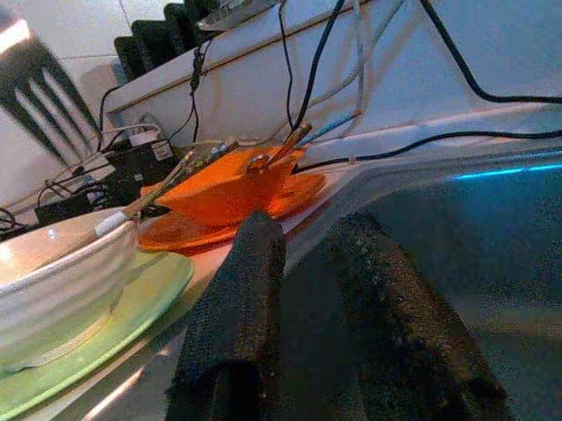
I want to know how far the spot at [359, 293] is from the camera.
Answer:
Maybe 7.9 cm.
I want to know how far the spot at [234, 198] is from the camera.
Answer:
Maybe 34.4 cm.
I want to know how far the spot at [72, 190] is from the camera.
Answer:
Maybe 73.7 cm.
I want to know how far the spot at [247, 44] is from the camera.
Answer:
Maybe 52.1 cm.
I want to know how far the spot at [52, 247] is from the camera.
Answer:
Maybe 28.5 cm.
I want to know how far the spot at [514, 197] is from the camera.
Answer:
Maybe 32.7 cm.
